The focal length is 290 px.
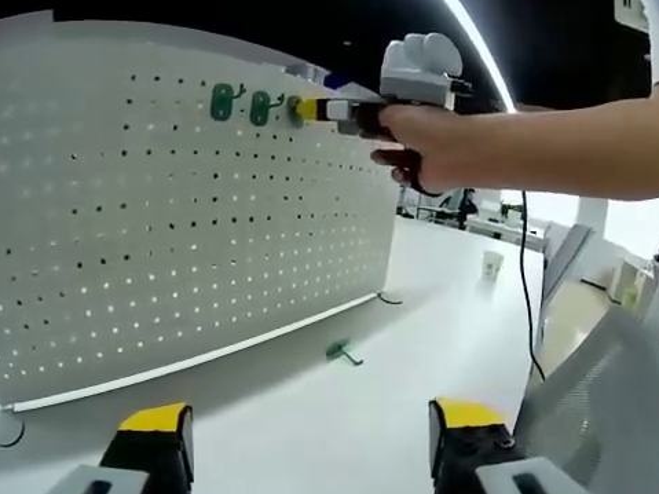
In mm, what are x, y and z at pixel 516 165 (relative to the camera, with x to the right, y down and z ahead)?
(152, -68, 194)

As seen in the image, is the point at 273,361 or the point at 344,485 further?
the point at 273,361

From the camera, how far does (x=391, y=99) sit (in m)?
0.247

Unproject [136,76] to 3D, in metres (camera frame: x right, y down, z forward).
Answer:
(-0.179, -0.171, 0.198)

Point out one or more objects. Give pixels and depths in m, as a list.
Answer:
- small cup [493, 267]: 0.820 m
- white table [318, 445]: 0.232 m
- white perforated mounting plate [139, 209]: 0.240 m
- loose green hook [341, 352]: 0.395 m

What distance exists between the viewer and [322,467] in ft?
0.676

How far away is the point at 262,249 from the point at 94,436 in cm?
30.5

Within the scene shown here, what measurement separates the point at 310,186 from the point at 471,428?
36.8 centimetres

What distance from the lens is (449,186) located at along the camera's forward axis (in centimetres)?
25.1

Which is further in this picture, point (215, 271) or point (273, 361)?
point (273, 361)

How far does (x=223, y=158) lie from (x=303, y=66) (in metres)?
2.976

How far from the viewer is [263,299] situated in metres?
0.389

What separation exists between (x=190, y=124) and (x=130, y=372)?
28.6 cm

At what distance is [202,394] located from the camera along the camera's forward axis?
27.5 cm

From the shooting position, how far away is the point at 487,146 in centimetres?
20.3

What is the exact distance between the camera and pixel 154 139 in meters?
0.234

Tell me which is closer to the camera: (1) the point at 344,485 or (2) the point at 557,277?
(1) the point at 344,485

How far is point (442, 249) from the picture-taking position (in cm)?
119.3
